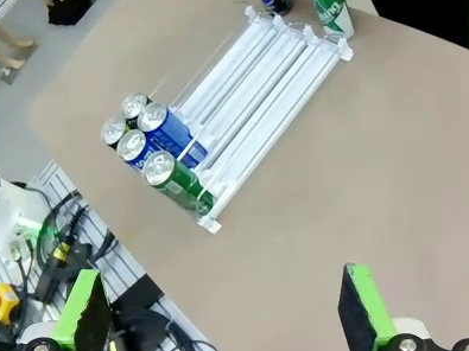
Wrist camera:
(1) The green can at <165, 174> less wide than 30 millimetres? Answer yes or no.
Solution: no
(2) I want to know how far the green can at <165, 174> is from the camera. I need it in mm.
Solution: Looks like 574 millimetres.
